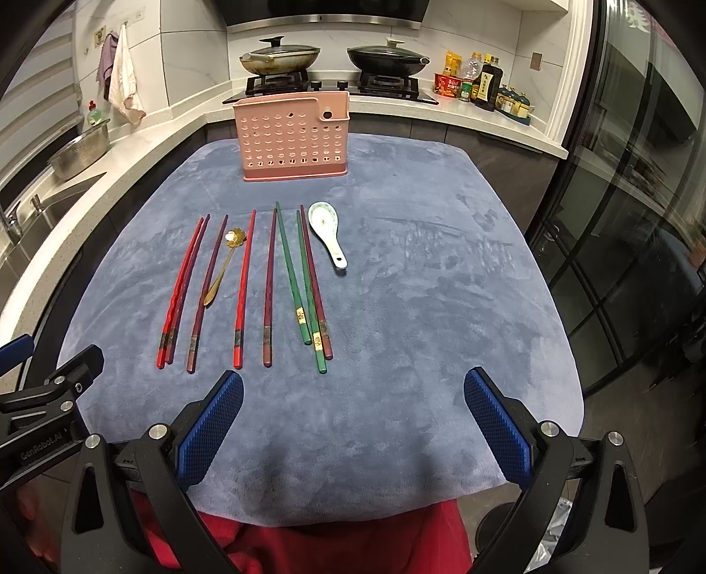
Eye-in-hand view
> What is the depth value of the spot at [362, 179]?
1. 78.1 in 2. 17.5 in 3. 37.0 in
2.
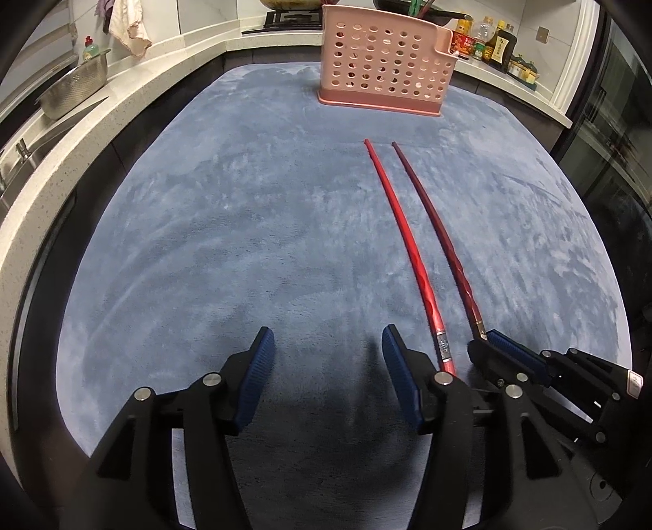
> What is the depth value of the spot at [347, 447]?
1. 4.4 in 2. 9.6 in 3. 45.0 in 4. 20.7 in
1.
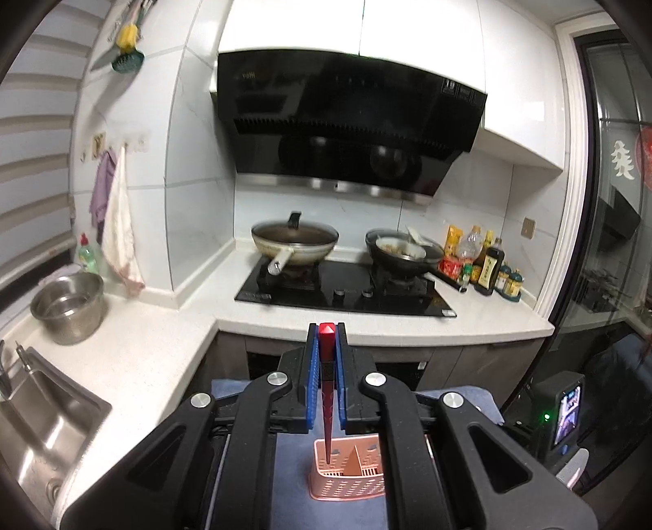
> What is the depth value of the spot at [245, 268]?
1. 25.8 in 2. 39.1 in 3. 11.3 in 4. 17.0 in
2.
